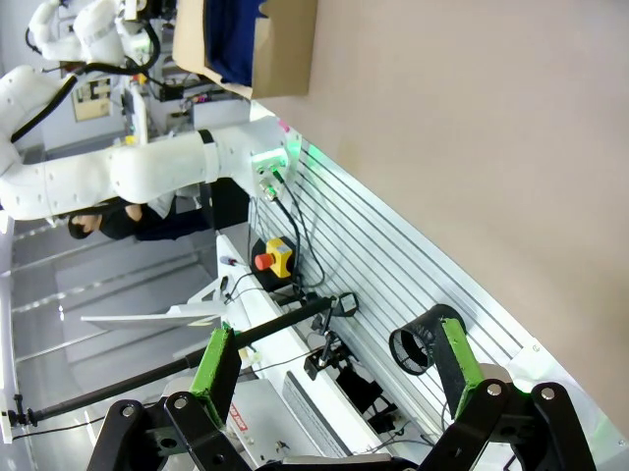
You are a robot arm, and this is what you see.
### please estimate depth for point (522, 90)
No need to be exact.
About 23 centimetres

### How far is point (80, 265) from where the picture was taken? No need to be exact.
About 349 centimetres

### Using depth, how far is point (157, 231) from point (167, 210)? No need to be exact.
About 19 centimetres

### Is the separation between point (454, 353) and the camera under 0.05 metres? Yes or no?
No

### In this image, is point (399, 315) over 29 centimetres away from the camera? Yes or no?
Yes

